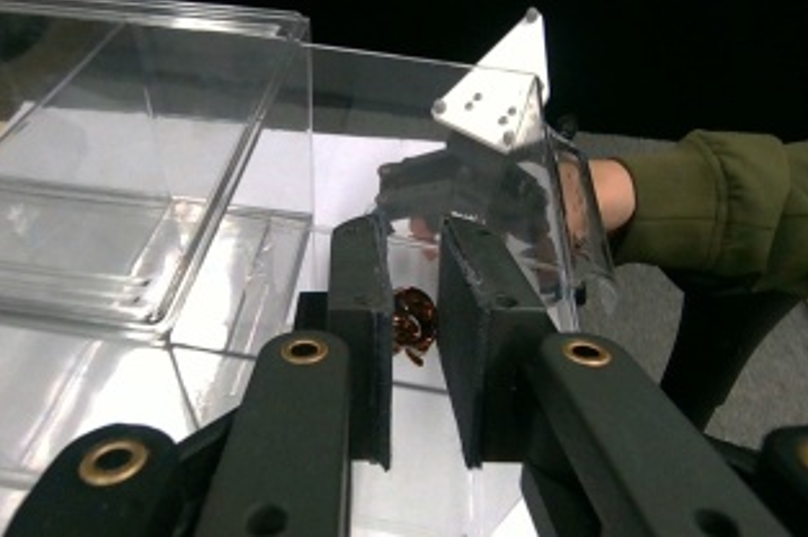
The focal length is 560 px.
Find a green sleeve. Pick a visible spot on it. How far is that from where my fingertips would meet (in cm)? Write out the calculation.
Where the fingertips would meet: pixel (409, 264), depth ≈ 11.4 cm
Green sleeve: pixel (765, 215), depth ≈ 33.4 cm
Ahead = object depth - fingertip depth = 33.4 - 11.4 = 22.0 cm
Right of the fingertips ≈ 23.3 cm
Down from the fingertips ≈ -1.5 cm
Total distance = √(ahead² + right² + down²) = √(22.0² + 23.3² + (-1.5)²) = 32.1 cm
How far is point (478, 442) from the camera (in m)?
0.083
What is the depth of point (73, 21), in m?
0.218
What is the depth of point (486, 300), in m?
0.078
